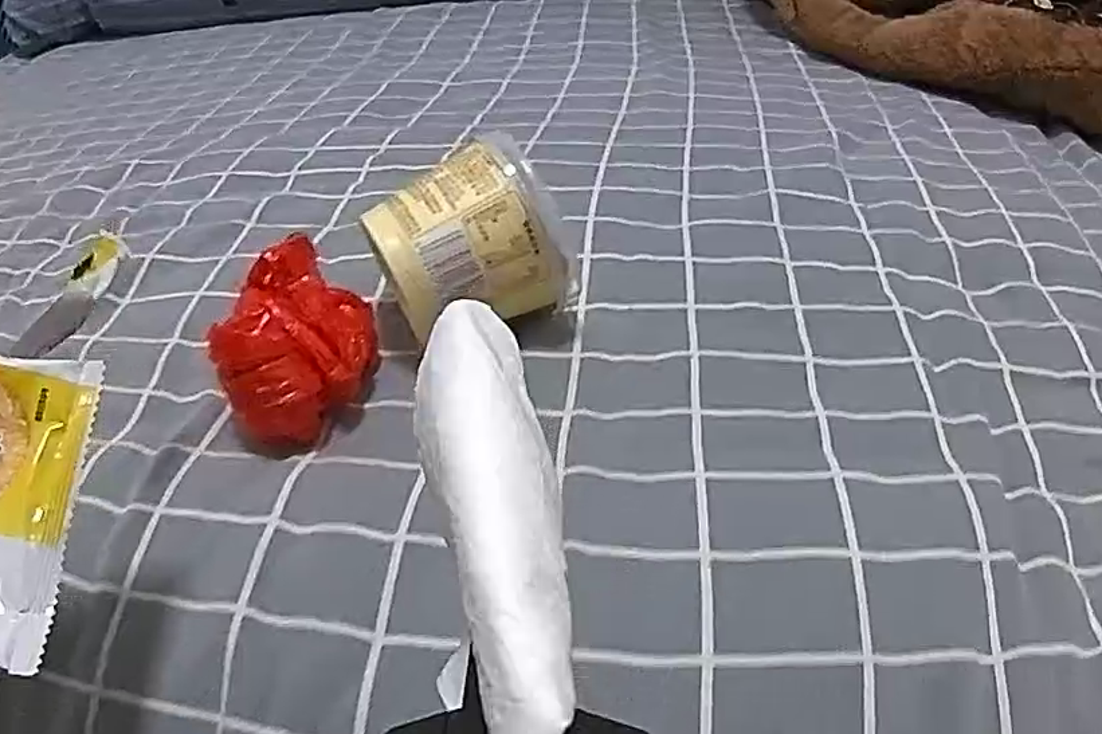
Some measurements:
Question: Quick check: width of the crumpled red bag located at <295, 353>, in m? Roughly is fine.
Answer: 0.07 meters

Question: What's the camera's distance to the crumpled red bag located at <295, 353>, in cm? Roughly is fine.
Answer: Depth: 30 centimeters.

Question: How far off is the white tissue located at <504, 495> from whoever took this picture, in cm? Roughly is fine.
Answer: It's about 11 centimeters away.

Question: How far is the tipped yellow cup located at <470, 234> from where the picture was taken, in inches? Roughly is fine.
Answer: I'd say 13 inches.

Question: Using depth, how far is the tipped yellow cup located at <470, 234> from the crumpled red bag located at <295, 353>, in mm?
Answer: 83 millimeters

